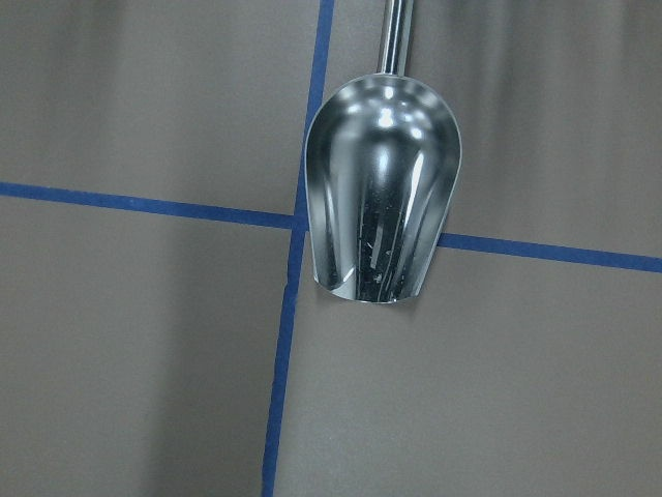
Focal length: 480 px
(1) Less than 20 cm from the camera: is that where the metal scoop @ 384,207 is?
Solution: no
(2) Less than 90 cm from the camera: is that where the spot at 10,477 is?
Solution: yes
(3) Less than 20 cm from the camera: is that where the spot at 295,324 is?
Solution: no
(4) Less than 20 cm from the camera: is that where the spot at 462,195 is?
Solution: no
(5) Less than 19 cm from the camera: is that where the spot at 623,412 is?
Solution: no
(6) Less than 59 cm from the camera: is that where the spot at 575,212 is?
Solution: yes
